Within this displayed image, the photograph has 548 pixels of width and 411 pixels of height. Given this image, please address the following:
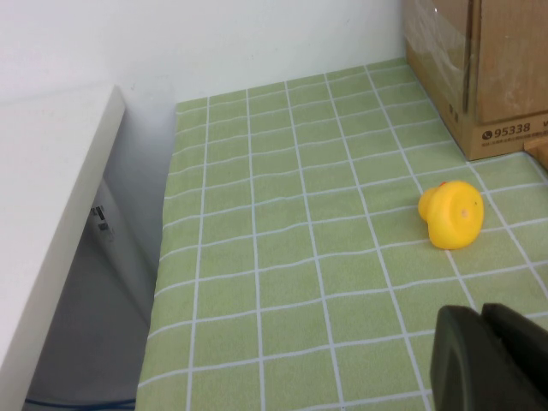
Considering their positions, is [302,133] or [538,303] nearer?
[538,303]

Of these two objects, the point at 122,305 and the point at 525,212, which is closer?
the point at 525,212

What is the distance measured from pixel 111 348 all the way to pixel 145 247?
0.172m

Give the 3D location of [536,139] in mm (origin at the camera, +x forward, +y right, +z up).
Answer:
(425, 216, 60)

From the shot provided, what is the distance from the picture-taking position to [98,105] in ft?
1.922

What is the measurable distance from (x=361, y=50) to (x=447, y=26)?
18.2 centimetres

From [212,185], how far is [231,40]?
0.188m

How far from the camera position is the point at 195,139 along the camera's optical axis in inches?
21.78

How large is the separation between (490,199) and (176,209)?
263 millimetres

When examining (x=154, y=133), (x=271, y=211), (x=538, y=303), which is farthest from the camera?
(x=154, y=133)

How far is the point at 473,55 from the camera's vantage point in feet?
1.230

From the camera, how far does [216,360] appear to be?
340 millimetres

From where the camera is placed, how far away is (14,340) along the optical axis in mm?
357

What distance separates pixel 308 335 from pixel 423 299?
80mm

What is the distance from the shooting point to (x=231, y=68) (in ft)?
1.956

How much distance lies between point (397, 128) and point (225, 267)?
0.219m

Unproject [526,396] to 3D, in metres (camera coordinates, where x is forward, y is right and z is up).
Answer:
(0.076, 0.037, -0.027)

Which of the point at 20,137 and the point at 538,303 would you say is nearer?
the point at 538,303

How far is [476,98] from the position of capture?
0.395m

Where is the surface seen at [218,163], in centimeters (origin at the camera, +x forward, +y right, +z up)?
(51.0, -5.1, 4.8)

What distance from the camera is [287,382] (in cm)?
31.9

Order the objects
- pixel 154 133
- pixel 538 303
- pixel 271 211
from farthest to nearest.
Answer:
pixel 154 133
pixel 271 211
pixel 538 303

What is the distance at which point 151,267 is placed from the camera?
29.71 inches
